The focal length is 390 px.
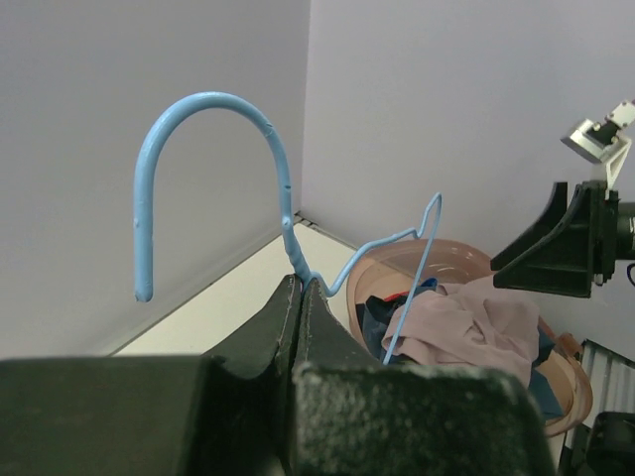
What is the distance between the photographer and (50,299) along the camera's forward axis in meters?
0.608

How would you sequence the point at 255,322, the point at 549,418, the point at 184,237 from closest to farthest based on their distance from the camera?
the point at 255,322
the point at 549,418
the point at 184,237

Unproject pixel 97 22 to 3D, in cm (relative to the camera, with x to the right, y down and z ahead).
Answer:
(-27.8, -28.1, 49.3)

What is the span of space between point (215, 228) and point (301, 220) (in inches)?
11.97

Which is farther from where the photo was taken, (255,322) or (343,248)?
(343,248)

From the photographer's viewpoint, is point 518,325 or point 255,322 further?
point 518,325

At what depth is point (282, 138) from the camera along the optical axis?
35.96 inches

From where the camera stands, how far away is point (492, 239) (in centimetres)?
80.0

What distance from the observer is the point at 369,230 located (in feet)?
3.266

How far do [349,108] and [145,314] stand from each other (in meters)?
0.612

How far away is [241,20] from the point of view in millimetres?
674

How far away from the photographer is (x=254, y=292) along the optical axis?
85.1 cm

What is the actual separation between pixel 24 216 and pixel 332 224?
2.298 ft

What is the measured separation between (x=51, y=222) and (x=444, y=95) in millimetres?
687

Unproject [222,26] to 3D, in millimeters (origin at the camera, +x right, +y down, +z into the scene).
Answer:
(-155, -363, 649)

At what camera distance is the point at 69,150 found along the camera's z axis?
1.749ft

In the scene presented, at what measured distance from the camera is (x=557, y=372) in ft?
2.053
